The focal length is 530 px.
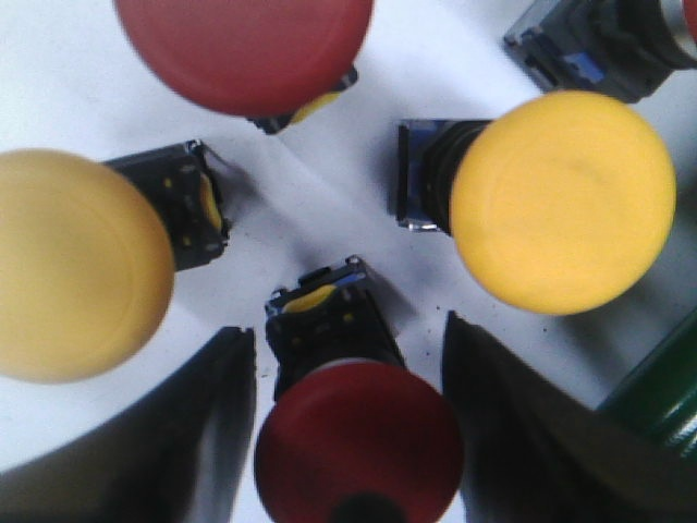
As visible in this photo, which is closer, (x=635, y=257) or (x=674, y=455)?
(x=674, y=455)

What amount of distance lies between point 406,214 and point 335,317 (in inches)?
1.36

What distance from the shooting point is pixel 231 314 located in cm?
16.6

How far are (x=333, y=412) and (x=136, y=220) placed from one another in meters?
0.047

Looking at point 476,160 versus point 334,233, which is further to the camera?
point 334,233

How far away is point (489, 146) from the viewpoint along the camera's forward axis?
3.45 inches

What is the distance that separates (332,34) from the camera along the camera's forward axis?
79 millimetres

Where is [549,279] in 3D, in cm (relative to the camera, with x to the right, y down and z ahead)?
(3.4, 0.7, 9.2)

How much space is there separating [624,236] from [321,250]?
0.299 feet

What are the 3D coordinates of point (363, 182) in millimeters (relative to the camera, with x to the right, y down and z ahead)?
(4, -17, 160)

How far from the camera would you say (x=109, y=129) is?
0.150 metres

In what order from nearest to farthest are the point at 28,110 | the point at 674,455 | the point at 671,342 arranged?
the point at 674,455, the point at 671,342, the point at 28,110

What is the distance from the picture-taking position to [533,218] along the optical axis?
0.292 feet

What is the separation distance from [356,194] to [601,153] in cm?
8.3

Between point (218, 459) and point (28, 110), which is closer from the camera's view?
point (218, 459)

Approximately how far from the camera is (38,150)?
0.270 ft

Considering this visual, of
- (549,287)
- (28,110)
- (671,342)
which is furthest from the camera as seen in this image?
(28,110)

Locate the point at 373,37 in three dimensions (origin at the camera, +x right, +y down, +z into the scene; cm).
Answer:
(0.7, -5.7, 15.2)

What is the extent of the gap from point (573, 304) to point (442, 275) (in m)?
0.076

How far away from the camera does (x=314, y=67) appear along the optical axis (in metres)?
0.080

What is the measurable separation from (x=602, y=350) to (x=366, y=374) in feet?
0.386

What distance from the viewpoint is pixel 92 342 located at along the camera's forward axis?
8.5 cm

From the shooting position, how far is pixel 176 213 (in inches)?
4.67
